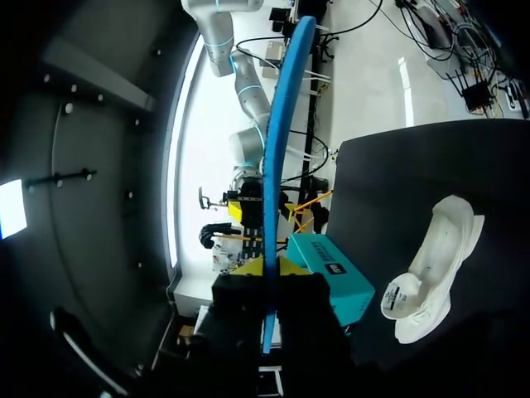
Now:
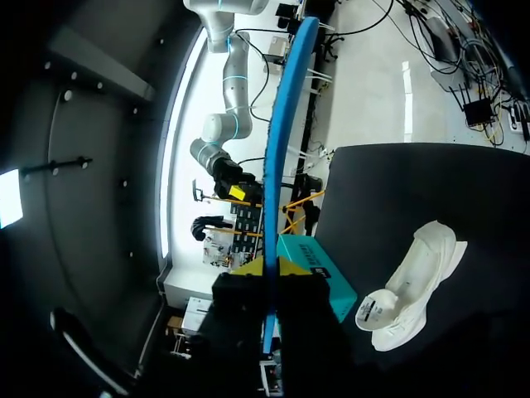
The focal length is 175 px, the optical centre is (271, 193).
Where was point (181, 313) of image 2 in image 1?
[192, 321]
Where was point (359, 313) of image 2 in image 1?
[385, 302]
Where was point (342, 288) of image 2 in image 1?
[358, 282]
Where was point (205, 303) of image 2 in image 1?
hidden
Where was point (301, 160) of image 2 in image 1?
[306, 162]
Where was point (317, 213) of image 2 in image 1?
[326, 214]
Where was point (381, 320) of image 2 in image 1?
[406, 308]
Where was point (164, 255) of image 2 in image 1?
[173, 265]
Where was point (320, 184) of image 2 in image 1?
[327, 185]
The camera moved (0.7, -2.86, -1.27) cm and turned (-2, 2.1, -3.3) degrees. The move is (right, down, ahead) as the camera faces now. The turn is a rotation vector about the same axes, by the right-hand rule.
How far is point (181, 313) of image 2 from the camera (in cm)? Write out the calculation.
Same point in image 1: (192, 321)
Lens distortion: too large to triangulate
Estimated depth ≈ 284.7 cm
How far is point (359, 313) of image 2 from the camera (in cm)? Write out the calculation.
Same point in image 1: (385, 302)
Lens distortion: too large to triangulate
Estimated depth ≈ 18.7 cm
